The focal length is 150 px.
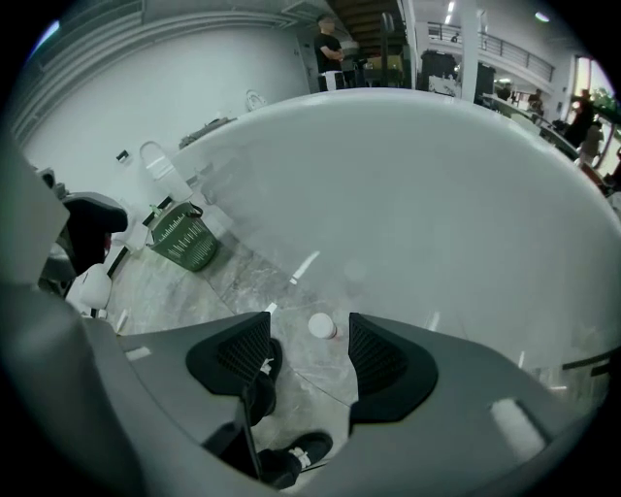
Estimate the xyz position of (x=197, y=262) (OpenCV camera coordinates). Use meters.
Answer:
(-0.672, 0.115, 0.733)

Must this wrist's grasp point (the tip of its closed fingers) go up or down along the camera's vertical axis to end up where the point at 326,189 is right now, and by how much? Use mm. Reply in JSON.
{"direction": "up", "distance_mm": 98}

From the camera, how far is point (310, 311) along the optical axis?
0.53 m

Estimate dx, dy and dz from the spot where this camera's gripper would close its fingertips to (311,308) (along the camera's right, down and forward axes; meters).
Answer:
(0.010, 0.199, 0.432)

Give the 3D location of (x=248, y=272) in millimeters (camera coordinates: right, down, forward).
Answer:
(-313, 146, 694)

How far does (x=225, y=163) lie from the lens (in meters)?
0.18

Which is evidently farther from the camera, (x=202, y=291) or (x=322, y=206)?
(x=202, y=291)

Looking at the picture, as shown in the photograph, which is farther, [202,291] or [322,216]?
[202,291]

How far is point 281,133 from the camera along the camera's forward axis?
3.65 inches

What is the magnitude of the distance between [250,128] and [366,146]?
0.330ft

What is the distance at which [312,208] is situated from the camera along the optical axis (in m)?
0.15

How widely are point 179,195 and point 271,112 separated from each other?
2.29 metres

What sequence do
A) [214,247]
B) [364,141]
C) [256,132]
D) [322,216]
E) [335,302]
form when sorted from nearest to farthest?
1. [364,141]
2. [256,132]
3. [322,216]
4. [335,302]
5. [214,247]

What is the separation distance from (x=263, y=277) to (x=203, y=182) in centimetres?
46.9

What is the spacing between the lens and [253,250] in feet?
2.48

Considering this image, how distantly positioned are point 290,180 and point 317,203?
0.04m

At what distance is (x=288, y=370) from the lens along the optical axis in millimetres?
410

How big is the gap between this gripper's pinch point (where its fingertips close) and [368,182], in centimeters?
10.6

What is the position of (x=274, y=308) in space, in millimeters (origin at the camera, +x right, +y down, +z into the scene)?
(-154, 270, 567)

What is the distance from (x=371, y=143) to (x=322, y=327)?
13.56 inches

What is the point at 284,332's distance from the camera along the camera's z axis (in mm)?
503

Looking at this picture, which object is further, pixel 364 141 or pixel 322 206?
pixel 322 206

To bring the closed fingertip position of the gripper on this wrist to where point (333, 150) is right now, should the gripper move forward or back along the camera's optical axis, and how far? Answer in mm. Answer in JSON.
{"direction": "back", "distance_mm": 21}

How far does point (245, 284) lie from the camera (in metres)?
0.66

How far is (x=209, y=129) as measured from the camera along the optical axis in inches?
22.29

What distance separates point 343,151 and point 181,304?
107.5 cm

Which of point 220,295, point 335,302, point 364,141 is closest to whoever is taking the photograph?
point 364,141
